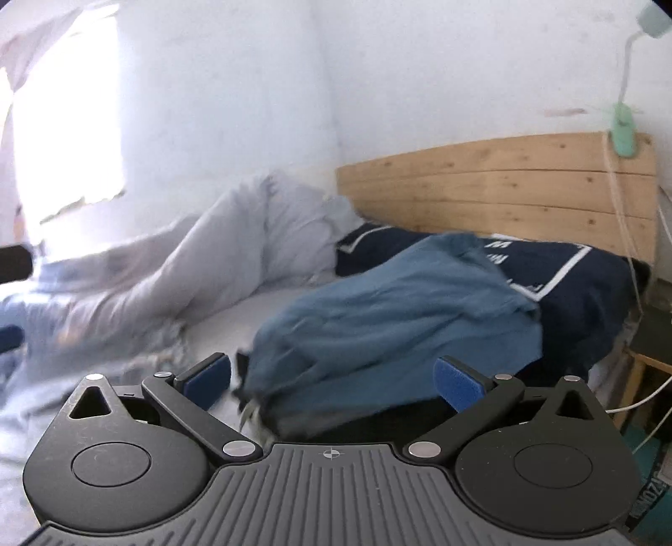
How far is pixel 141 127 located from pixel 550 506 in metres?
1.677

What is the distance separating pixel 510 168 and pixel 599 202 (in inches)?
10.98

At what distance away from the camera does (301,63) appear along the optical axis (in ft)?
4.609

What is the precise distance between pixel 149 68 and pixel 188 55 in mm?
213

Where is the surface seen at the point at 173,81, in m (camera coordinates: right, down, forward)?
(-0.783, -0.998, 1.172)

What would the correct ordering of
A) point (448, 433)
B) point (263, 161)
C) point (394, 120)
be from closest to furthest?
point (448, 433), point (394, 120), point (263, 161)

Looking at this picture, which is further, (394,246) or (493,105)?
(394,246)

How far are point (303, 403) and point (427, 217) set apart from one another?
96.9 centimetres

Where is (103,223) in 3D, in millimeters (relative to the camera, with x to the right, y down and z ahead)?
(-1081, -287, 1180)

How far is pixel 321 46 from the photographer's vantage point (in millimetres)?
1401

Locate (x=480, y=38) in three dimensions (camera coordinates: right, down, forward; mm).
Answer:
(441, -737, 653)

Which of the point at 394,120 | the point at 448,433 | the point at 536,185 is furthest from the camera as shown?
the point at 394,120

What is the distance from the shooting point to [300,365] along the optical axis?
314 millimetres

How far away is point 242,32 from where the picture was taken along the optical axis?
4.030 feet

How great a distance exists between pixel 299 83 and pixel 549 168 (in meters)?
1.331

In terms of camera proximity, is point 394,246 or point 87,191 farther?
point 87,191

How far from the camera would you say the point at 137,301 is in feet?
2.451

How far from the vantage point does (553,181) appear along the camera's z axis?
627 millimetres

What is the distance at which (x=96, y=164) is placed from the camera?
45.80 inches

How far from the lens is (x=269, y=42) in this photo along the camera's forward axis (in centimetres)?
130.4

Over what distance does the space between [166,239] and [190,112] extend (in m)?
0.722

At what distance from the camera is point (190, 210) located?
135.4 cm

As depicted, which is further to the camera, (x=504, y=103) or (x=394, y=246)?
(x=394, y=246)
